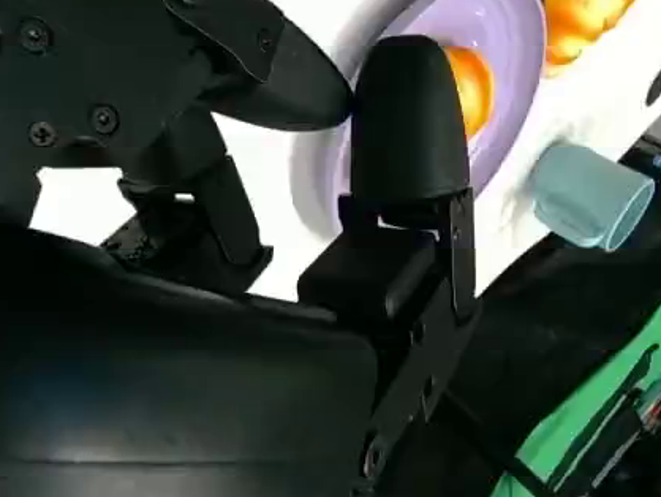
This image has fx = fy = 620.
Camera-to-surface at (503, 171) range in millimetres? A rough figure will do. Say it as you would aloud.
Five hundred twenty-nine millimetres.

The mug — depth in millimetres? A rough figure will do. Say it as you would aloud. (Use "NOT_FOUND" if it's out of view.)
Five hundred thirty-two millimetres.

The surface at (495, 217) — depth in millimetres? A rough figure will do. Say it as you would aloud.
Five hundred seventy-two millimetres.

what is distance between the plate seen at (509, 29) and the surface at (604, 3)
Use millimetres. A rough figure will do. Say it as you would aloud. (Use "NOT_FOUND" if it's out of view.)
Seventy-four millimetres.

